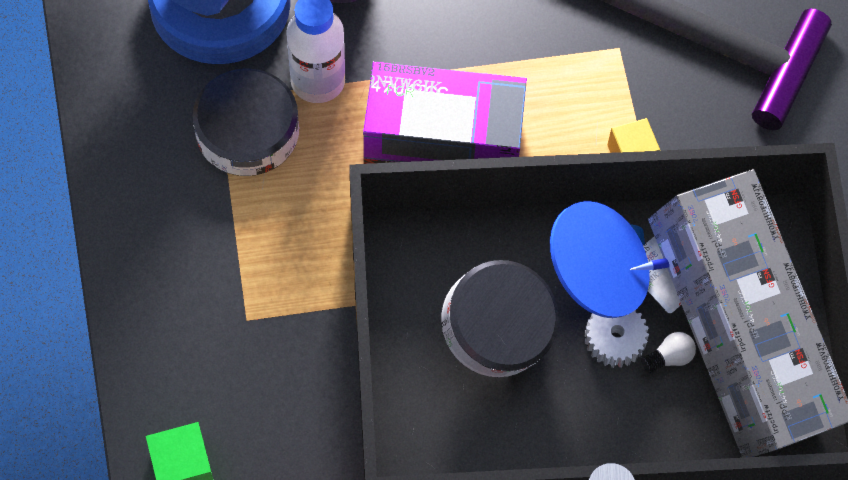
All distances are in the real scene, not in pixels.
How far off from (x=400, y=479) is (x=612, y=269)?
237 millimetres

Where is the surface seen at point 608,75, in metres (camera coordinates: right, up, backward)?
(0.155, 0.138, -1.549)

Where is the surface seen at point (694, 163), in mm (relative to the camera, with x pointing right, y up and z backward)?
(212, 60, -1442)

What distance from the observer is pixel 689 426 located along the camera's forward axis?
4.655 ft

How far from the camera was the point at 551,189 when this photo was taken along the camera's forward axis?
1.469 meters

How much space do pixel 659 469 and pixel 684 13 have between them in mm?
420

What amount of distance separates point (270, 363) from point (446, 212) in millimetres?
190

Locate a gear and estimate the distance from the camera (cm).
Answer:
(613,345), 142.7 cm

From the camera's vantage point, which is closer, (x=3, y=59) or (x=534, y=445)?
(x=534, y=445)

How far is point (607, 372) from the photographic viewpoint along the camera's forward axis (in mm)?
1436

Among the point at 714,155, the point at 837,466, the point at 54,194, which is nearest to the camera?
the point at 837,466

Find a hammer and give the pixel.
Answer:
(746, 49)

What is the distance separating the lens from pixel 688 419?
1.421 m

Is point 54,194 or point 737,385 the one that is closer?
point 737,385

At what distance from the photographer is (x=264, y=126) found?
4.862ft

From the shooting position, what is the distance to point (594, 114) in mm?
1533

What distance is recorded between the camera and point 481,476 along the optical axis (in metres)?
1.323

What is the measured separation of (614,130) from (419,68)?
0.547ft

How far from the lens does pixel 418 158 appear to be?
4.841 feet
